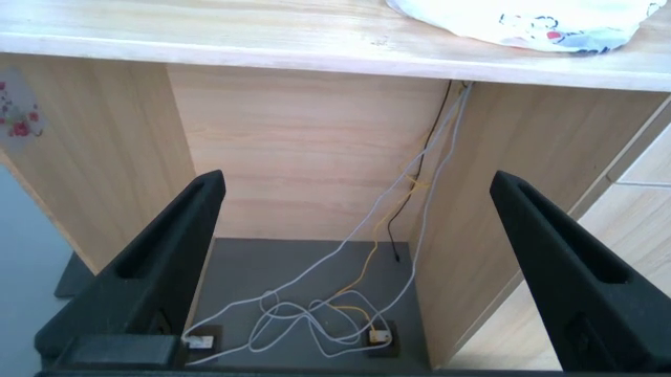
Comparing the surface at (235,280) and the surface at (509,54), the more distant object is the surface at (235,280).
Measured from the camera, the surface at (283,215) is 122.3 cm away.
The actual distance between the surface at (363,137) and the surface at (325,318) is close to 58.3 cm.
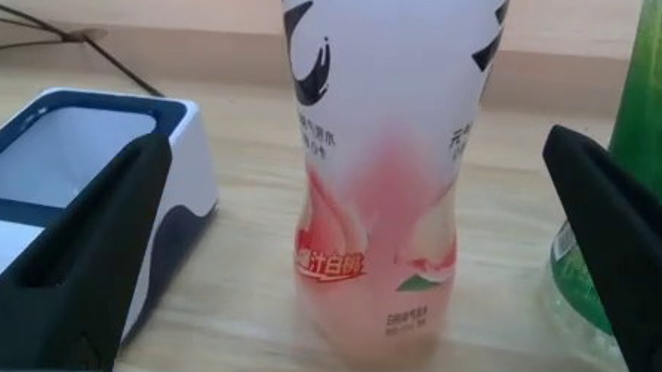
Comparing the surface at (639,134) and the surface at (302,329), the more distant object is the surface at (302,329).
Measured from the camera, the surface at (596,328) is 20.3 cm away.
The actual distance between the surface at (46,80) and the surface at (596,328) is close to 46.4 cm.
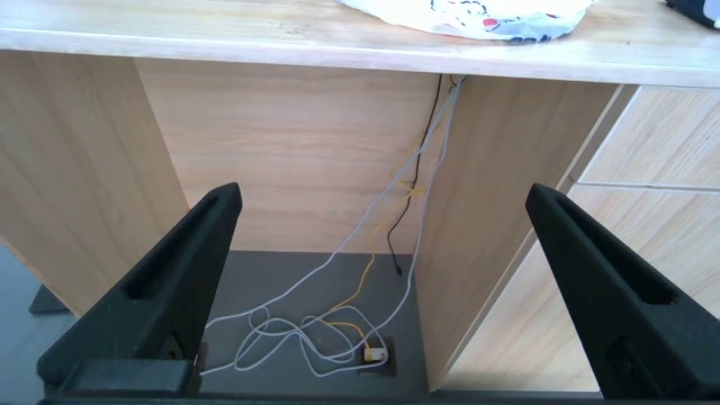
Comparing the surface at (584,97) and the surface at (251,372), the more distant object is the surface at (251,372).
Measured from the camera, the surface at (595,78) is 35.1 cm away.
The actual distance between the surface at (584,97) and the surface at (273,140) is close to 74.0 cm.
